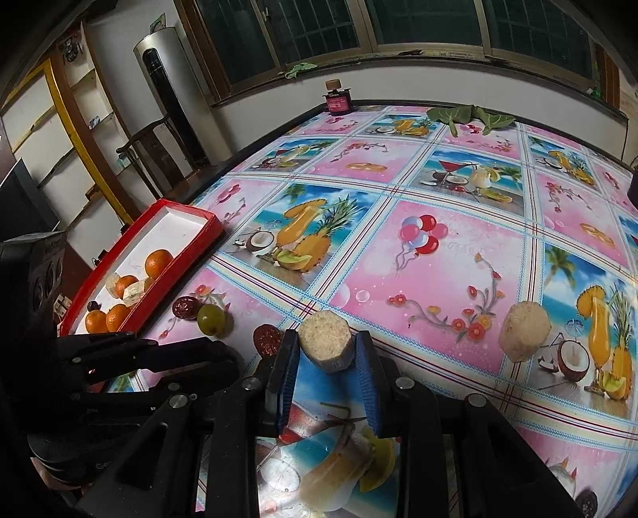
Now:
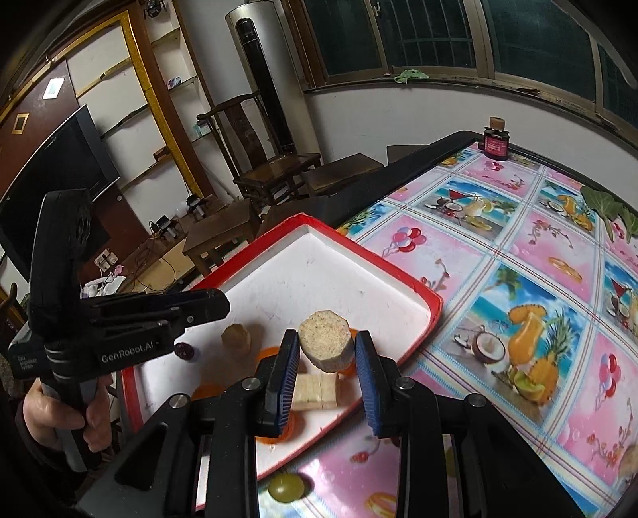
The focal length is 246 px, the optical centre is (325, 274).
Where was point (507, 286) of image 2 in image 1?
[291, 196]
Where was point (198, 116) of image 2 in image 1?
[118, 150]
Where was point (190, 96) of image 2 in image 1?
[109, 132]
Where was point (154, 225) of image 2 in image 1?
[96, 261]
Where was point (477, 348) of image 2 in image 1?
[250, 243]
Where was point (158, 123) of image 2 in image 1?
[85, 164]
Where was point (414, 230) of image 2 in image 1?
[234, 186]
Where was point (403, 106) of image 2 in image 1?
[297, 98]
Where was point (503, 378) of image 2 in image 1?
[267, 257]
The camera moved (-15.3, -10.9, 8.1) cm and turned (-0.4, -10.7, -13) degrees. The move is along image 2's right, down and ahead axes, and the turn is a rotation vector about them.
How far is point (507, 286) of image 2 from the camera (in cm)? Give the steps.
In image 1: (291, 196)
Lens distortion: too large to triangulate
Depth ≈ 20.1 cm
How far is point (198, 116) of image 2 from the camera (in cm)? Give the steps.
In image 1: (118, 150)
Lens distortion: too large to triangulate
Depth ≈ 110.5 cm
